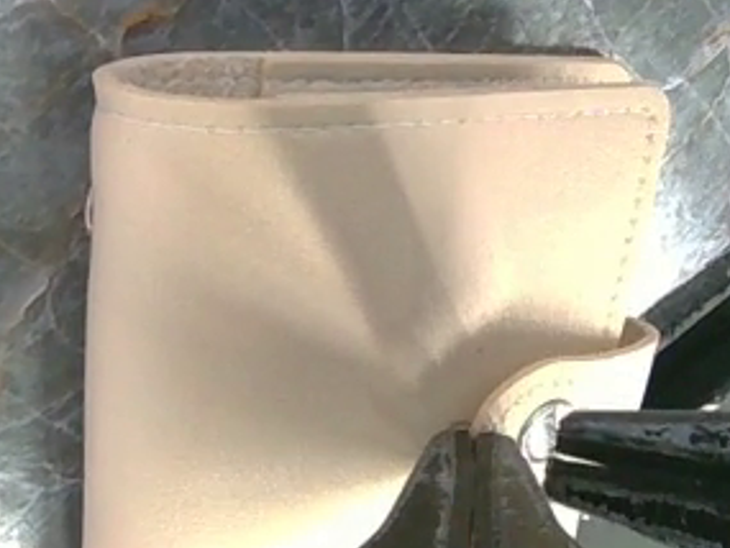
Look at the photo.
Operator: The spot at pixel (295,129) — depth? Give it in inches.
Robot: Approx. 5 in.
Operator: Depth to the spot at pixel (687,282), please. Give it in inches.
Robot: Approx. 8 in.
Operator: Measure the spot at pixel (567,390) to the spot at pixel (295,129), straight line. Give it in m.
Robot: Approx. 0.06 m.
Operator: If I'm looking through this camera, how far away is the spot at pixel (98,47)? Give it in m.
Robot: Approx. 0.12 m.
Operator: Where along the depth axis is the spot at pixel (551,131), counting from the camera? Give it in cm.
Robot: Approx. 14 cm.
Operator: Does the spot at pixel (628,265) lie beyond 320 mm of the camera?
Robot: No.
